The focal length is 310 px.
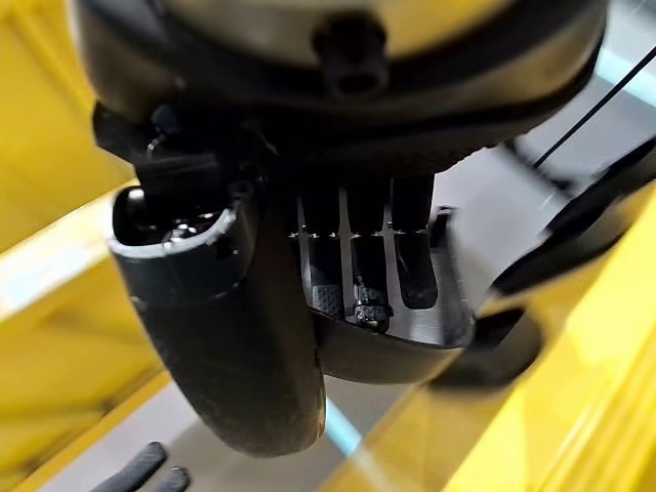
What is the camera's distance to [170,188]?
54 mm

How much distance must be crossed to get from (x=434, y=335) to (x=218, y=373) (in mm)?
82

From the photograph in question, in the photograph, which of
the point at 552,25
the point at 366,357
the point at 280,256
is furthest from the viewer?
the point at 366,357

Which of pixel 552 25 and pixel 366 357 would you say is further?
pixel 366 357

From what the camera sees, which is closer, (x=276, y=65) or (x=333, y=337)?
(x=276, y=65)

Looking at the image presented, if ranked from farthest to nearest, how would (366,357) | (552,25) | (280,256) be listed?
(366,357) → (280,256) → (552,25)

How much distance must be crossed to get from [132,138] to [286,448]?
8.0 cm

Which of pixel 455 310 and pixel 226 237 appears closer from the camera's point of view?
pixel 226 237

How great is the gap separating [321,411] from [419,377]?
4.1cm

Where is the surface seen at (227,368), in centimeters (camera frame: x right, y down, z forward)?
(-2.0, 2.3, 6.2)

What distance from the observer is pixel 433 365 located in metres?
0.11

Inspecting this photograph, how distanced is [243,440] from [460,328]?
0.09 metres

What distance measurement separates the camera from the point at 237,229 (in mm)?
51

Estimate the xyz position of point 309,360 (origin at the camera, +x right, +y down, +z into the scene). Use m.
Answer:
(-0.004, 0.025, 0.075)

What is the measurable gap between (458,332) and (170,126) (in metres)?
0.11

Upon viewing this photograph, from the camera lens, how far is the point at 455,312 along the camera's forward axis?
0.12 m

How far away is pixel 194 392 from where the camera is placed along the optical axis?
6.5 cm

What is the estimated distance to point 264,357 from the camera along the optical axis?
2.48 inches

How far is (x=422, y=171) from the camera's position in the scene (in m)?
0.07

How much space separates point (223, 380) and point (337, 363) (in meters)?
0.04

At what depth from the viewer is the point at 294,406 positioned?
0.07 meters

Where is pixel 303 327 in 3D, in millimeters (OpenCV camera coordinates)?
(-6, 17, 73)

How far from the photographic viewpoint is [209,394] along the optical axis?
0.07 m
